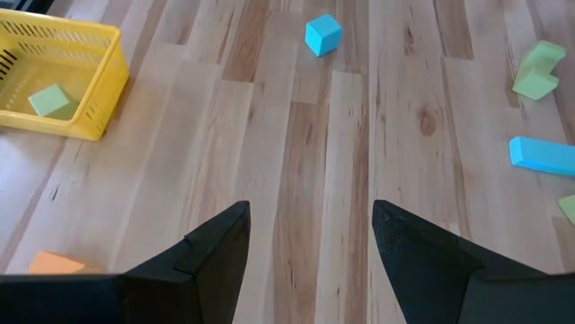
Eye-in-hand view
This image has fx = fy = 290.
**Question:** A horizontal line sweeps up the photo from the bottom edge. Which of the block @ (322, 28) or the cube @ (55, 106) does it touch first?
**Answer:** The cube.

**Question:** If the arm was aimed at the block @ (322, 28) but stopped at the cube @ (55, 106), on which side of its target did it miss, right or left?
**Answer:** Left.

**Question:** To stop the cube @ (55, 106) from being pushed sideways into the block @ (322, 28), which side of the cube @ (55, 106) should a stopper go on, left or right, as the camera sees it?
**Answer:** Right.

